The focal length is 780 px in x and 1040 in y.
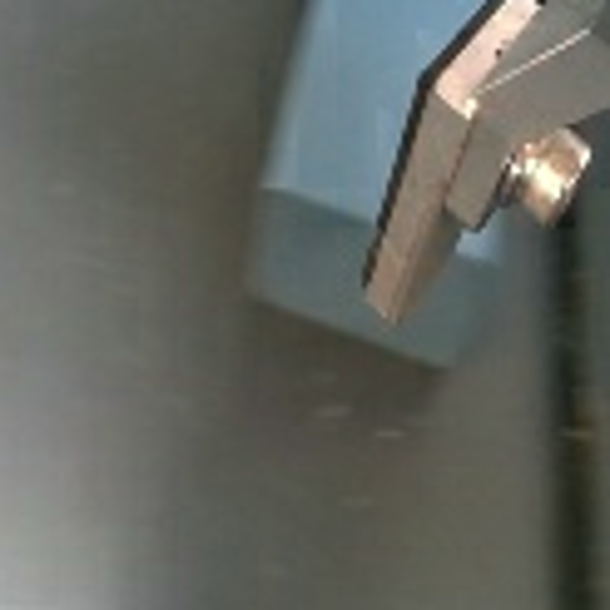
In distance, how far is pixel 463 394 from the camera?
0.636 feet

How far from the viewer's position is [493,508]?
7.17 inches

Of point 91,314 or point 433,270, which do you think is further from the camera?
point 91,314

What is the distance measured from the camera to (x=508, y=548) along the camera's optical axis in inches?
7.03

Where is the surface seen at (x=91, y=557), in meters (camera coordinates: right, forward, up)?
(-0.044, 0.159, -0.040)

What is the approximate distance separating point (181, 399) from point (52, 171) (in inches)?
2.46

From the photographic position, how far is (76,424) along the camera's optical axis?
0.171 m

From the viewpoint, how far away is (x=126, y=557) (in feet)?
0.527

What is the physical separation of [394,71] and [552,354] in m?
0.065

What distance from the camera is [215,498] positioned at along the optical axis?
170mm

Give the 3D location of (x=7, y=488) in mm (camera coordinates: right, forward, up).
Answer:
(-64, 162, -30)

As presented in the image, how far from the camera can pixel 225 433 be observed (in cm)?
17.7

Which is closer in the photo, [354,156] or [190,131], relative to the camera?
[354,156]

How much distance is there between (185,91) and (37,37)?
0.048 m

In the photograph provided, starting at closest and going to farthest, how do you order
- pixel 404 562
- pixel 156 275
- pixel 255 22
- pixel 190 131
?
pixel 404 562 < pixel 156 275 < pixel 190 131 < pixel 255 22

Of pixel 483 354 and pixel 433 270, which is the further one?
pixel 483 354

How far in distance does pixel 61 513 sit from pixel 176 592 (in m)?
0.027

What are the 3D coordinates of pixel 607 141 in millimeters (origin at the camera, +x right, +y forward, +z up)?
(78, 217, 33)

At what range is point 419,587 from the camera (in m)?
0.171

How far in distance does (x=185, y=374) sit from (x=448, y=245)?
7.1 cm

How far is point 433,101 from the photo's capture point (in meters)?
0.118

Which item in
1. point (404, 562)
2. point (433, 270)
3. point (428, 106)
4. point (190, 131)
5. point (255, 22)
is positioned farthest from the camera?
point (255, 22)

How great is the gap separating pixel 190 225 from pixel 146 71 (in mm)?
46
